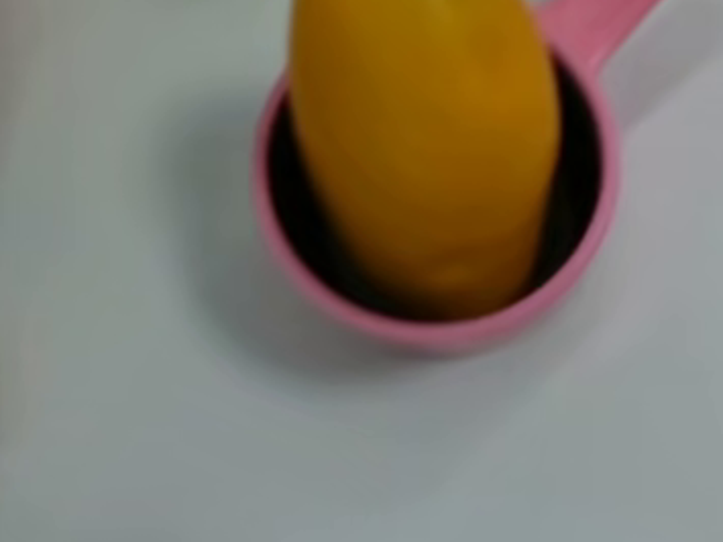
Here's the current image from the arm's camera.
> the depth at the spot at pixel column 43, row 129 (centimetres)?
35.5 cm
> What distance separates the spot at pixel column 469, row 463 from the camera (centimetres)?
32.1 cm
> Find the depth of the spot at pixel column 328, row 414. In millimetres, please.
328 mm
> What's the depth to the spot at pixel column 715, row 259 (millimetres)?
325 mm
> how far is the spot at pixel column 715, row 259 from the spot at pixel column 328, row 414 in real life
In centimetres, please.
10.9 cm
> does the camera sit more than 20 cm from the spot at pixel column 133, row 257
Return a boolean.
true
